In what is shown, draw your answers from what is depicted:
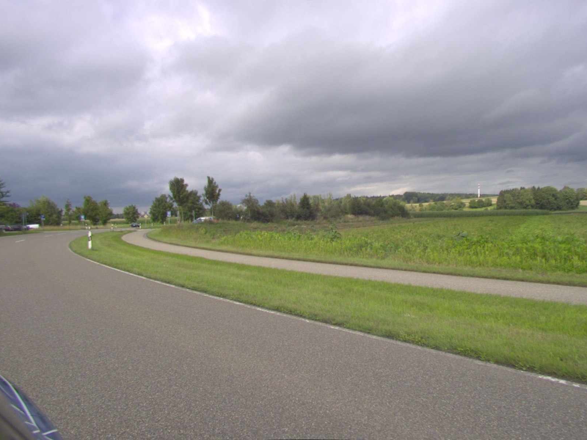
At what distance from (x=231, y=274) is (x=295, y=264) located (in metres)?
3.68

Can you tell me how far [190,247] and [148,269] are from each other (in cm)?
1230

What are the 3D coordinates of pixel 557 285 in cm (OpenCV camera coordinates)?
(632, 154, 851)

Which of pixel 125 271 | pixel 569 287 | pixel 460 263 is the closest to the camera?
pixel 569 287

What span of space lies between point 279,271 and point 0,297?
678 cm

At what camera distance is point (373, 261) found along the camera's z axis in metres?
13.2

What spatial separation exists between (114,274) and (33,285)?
2389mm

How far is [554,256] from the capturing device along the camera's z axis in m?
10.9

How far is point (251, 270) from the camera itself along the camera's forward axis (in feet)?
39.0

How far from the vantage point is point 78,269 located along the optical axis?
1327cm

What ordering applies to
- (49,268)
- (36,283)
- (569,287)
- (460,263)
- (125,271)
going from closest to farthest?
(569,287) < (36,283) < (460,263) < (125,271) < (49,268)

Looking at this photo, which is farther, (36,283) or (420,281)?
(36,283)

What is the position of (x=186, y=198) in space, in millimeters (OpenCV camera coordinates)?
(-15237, -3024, 53315)

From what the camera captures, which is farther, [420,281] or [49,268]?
[49,268]

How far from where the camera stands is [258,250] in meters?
19.6

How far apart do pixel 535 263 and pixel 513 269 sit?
58cm

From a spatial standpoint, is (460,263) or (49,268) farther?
(49,268)

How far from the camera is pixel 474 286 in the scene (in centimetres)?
860

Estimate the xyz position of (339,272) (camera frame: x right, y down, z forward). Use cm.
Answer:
(150, 165, 1182)

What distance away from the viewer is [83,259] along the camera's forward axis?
1728 cm

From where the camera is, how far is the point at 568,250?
10.6 m

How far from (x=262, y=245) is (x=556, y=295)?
1416 cm

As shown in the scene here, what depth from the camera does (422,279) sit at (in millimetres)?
9891
